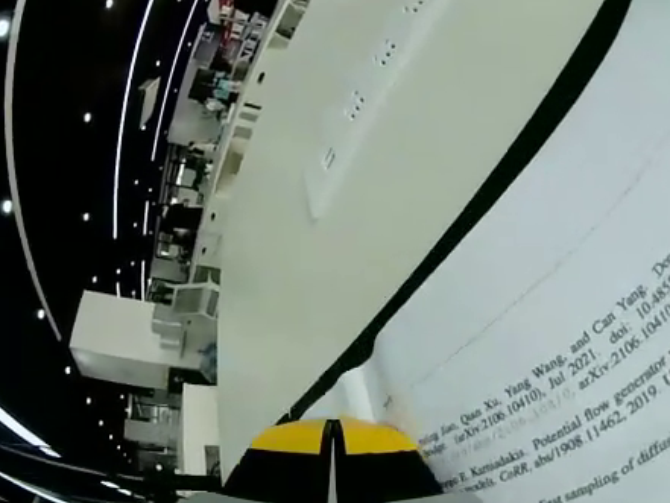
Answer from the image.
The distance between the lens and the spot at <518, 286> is 6.6 cm.
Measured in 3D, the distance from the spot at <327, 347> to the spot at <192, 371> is 416.9 cm.
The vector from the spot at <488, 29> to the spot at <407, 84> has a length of 5.7 cm.
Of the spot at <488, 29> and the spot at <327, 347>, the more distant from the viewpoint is the spot at <327, 347>.
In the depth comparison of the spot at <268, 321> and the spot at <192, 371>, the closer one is the spot at <268, 321>.
